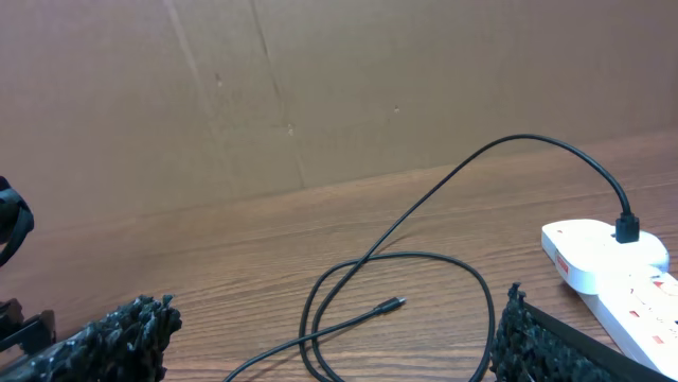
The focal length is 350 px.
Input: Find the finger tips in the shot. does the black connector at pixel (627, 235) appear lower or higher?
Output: higher
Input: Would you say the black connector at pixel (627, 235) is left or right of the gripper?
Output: right
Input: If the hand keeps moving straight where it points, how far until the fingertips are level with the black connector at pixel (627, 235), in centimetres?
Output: about 15.3 centimetres
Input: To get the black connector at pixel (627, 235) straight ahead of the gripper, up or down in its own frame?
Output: down
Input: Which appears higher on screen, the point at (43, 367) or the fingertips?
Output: the fingertips
